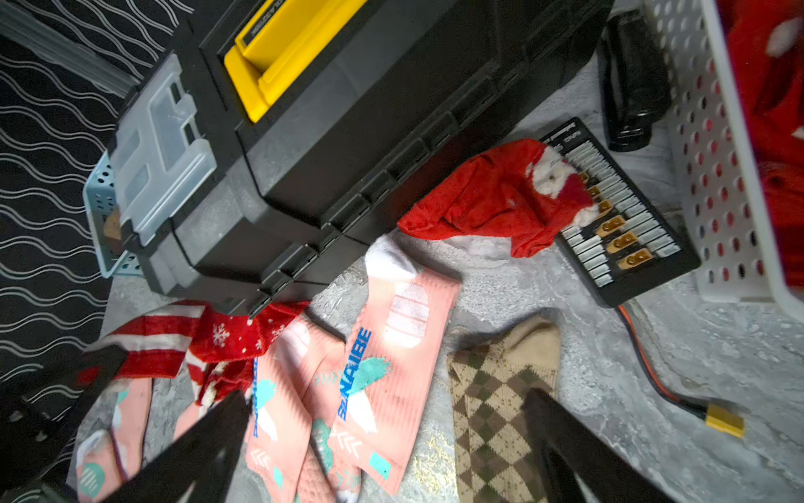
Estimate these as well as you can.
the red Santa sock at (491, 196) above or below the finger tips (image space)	Above.
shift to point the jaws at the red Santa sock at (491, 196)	Right by 85 millimeters, up by 16 millimeters.
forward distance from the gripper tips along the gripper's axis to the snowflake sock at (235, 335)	169 millimeters.
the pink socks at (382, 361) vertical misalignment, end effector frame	Down by 133 millimeters.
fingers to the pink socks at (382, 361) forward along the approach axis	141 millimeters.
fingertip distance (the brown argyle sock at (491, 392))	184 millimeters.
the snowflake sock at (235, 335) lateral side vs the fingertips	Left.
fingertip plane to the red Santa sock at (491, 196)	174 millimeters.
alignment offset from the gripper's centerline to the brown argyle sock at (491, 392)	Right by 86 millimeters, down by 125 millimeters.
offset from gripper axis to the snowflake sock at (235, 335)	Left by 171 millimeters, down by 129 millimeters.
